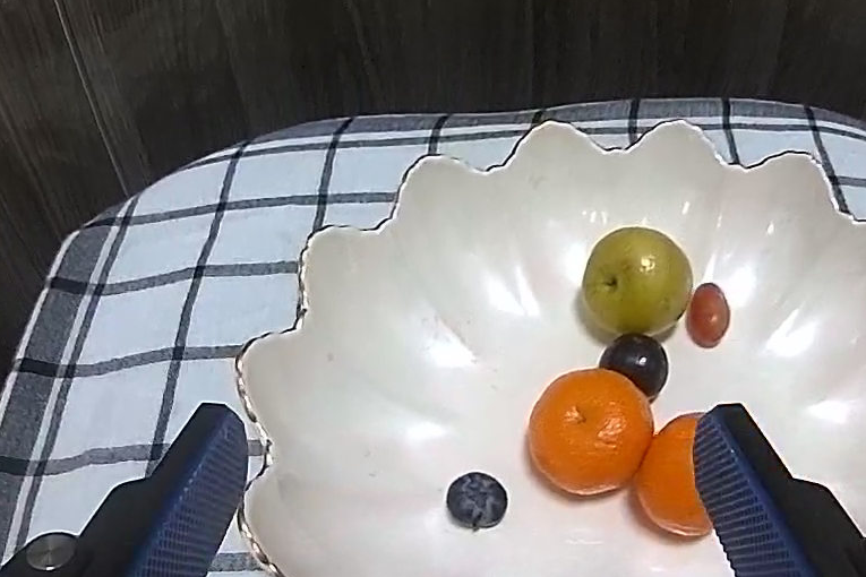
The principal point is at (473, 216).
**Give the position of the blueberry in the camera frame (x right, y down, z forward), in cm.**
0.4, 9.8, 23.8

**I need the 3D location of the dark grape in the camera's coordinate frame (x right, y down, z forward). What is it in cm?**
6.7, 5.4, 26.8

